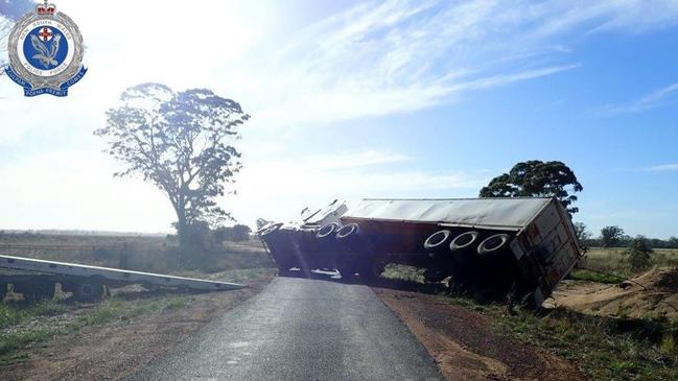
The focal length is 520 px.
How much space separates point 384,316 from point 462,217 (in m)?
7.09

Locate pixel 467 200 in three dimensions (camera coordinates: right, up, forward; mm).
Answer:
(4594, -374, 18562)

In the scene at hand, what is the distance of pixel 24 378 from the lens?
7008mm

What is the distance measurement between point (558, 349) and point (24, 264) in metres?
14.7

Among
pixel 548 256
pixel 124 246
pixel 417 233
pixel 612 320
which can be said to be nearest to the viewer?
pixel 612 320

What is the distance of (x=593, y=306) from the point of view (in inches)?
601

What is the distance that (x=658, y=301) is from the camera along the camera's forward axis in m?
14.2

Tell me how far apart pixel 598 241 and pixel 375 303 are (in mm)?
47844

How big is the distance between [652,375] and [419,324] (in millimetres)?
4379

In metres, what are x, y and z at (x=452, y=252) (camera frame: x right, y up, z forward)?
(3.42, -1.85, 15.58)

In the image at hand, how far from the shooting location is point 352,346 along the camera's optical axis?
27.8 feet

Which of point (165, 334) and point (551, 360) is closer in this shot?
point (551, 360)

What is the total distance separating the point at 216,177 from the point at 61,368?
1348 inches

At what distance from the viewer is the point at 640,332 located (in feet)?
36.4

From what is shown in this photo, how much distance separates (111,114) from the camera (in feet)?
126

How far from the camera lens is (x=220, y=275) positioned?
23203 millimetres

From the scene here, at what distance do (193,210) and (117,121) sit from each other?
28.6 ft

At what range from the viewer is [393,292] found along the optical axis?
16.3 m

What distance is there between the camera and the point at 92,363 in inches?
301

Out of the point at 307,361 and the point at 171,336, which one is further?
the point at 171,336

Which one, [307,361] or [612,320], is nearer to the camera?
[307,361]

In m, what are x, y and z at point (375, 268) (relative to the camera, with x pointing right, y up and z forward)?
(1.45, -3.10, 20.55)

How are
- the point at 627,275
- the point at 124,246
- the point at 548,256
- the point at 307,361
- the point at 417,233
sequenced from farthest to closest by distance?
the point at 124,246
the point at 627,275
the point at 417,233
the point at 548,256
the point at 307,361
